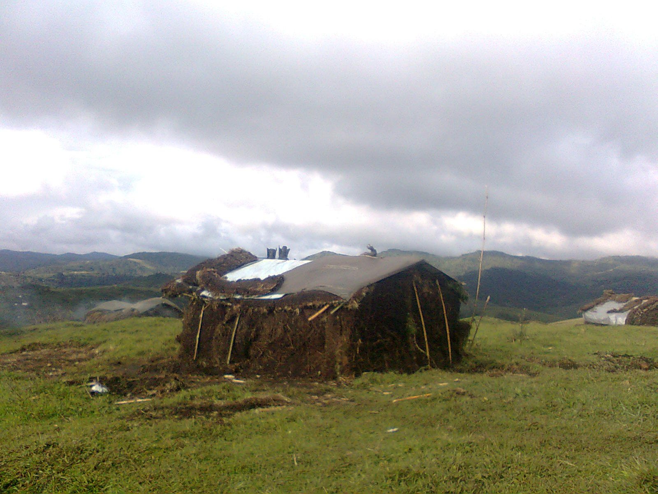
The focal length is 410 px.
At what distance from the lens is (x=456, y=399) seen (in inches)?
320

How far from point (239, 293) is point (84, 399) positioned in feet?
17.8

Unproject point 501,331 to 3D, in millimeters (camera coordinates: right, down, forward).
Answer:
(9158, 4454, 21844)

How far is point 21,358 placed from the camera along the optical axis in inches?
595

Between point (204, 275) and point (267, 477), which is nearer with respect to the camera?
point (267, 477)

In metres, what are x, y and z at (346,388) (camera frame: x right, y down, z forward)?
(0.42, 3.50, 10.18)

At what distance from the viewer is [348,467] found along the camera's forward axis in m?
5.24

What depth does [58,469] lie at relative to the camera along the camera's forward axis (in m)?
5.12

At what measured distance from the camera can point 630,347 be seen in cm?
1491

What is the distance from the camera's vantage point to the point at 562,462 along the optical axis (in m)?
4.77

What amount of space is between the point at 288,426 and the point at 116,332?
693 inches

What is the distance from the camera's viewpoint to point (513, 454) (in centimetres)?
509

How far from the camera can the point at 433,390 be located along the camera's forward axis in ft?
29.3

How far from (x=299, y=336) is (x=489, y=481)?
304 inches

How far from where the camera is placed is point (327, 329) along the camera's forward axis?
37.2ft

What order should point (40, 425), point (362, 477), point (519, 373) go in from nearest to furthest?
point (362, 477) → point (40, 425) → point (519, 373)

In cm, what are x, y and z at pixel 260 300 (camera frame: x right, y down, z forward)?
(-212, 167, 1283)

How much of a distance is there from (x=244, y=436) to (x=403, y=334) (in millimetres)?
6583

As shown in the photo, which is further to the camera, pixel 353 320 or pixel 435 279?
pixel 435 279

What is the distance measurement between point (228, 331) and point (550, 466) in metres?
10.6

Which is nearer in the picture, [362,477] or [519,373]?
[362,477]

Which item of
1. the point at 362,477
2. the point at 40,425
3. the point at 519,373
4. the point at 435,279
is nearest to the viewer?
the point at 362,477

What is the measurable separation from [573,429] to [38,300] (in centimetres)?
5122
